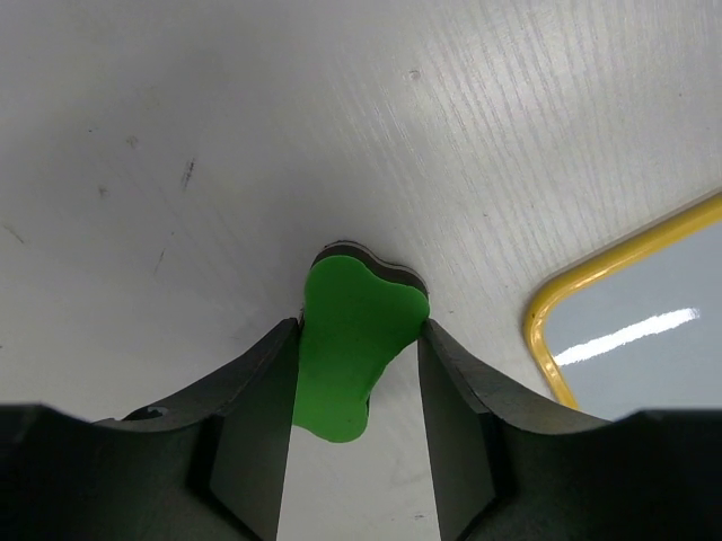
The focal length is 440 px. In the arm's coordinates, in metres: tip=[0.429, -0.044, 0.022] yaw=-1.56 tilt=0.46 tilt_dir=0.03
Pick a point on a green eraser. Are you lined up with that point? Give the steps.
Green eraser: at (367, 303)
Going straight down, the gripper lands at: (358, 328)
Offset right in the picture ≈ 0.003 m
Offset up in the picture ≈ 0.011 m
Picture right, in the arm's axes = (cos(yaw), sin(yaw)) = (cos(-1.56), sin(-1.56)) = (0.011, -1.000)
Picture up, in the arm's axes = (-sin(yaw), cos(yaw)) = (1.000, 0.011)
Move = offset right × picture right + offset up × picture up = 0.003 × (0.011, -1.000) + 0.011 × (1.000, 0.011) = (0.011, -0.003) m
New position = tip + move = (0.429, -0.044) + (0.011, -0.003) = (0.440, -0.047) m
Distance to move = √(0.011² + (-0.003)²) = 0.011 m
Lined up (within 0.02 m)? 0.011 < 0.02, so yes
